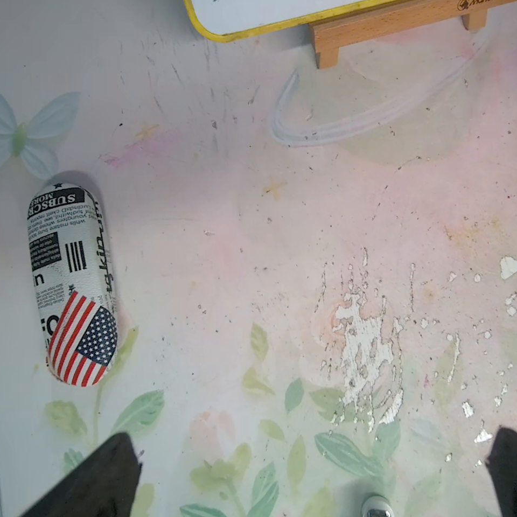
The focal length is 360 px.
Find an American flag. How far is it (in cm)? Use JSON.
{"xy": [84, 337], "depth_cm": 29.4}
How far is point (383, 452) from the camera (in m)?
0.311
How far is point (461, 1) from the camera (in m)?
0.310
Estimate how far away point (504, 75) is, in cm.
36.0
